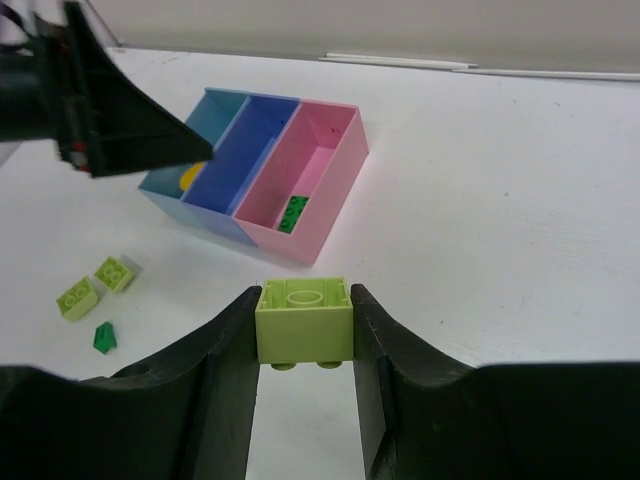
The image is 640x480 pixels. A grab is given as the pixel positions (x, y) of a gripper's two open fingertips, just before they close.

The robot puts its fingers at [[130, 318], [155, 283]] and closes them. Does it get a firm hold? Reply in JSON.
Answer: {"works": false, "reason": "misses"}

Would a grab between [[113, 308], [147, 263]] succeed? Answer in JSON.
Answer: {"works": true}

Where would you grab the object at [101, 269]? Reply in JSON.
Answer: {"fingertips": [[110, 295], [131, 262]]}

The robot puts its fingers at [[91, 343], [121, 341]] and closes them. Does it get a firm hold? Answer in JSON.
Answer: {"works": true}

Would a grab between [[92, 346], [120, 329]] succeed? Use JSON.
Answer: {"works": true}

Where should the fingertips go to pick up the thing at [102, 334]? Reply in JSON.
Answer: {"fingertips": [[87, 362], [127, 318]]}

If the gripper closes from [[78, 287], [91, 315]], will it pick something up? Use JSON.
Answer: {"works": true}

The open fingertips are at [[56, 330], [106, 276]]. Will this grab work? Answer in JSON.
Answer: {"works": false, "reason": "blocked"}

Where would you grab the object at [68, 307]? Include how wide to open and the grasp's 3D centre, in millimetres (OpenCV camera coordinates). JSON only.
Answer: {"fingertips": [[73, 336], [89, 271]], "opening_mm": 87, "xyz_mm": [-305, 76, 496]}

